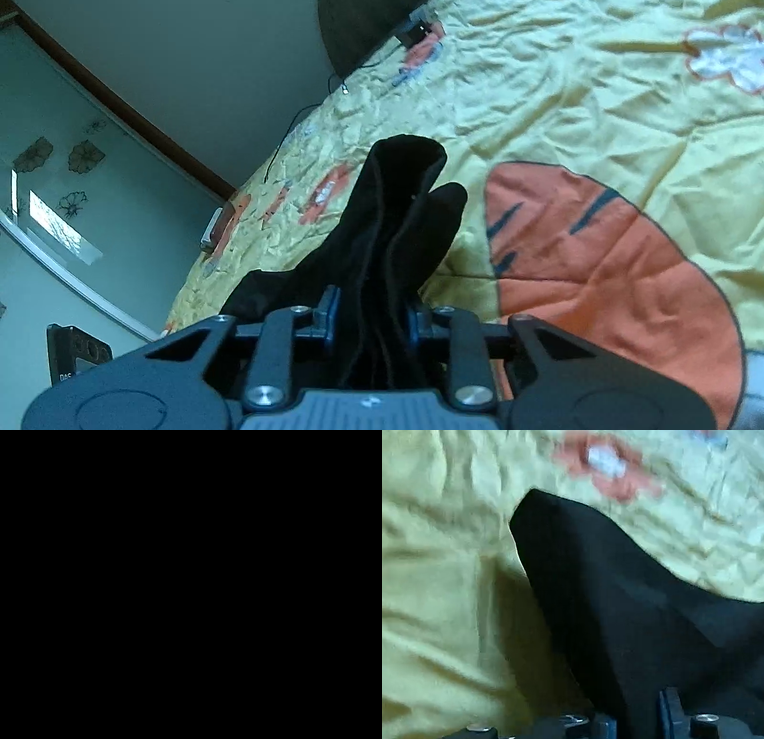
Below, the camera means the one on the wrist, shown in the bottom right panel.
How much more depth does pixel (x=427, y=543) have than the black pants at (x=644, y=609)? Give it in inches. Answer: 1.5 in
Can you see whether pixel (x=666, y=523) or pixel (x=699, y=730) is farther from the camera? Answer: pixel (x=666, y=523)
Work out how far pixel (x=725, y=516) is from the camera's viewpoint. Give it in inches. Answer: 14.5 in
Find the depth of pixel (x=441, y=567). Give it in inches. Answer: 7.7 in
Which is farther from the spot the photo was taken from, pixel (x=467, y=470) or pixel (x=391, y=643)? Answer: pixel (x=467, y=470)
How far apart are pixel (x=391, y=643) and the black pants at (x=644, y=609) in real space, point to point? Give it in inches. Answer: 4.0 in
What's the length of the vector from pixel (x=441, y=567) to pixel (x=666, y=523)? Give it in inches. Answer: 7.1 in
